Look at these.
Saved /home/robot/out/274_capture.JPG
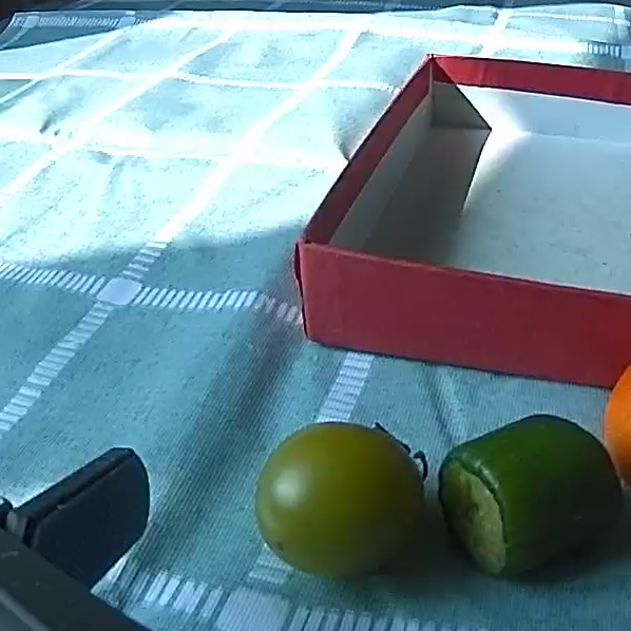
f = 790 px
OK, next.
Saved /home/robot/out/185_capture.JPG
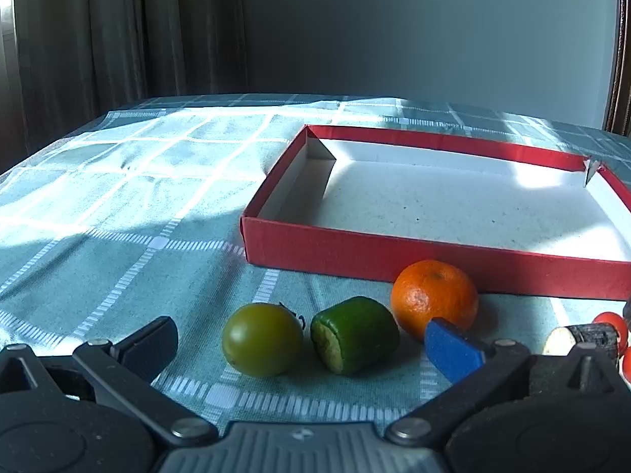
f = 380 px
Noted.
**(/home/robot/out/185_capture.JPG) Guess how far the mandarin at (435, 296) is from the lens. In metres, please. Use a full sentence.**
Along the camera's viewing axis, the mandarin at (435, 296) is 0.167 metres out.

